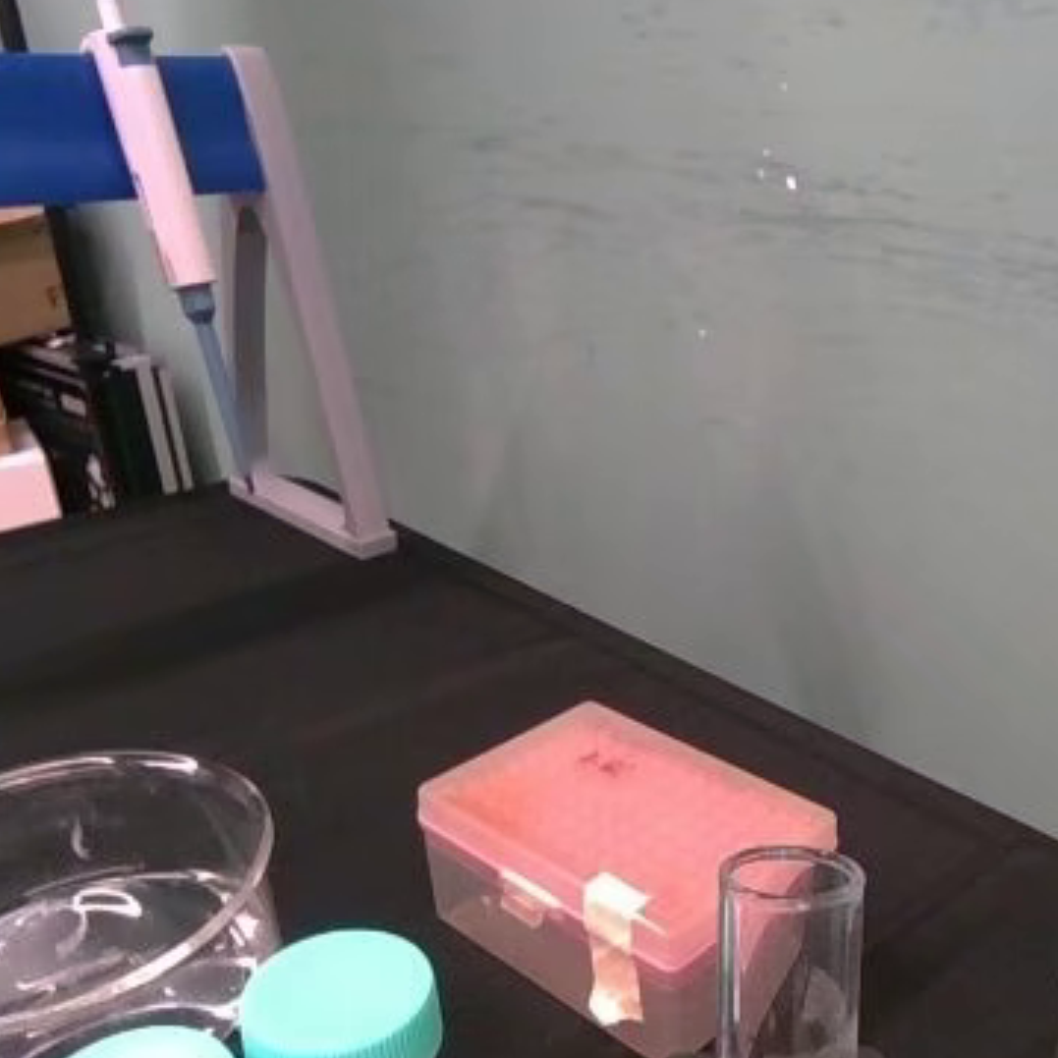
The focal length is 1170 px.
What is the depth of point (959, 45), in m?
0.66
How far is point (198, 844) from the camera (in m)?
0.28
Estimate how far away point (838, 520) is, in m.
0.86
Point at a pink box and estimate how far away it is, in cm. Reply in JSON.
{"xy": [579, 844], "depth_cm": 36.0}
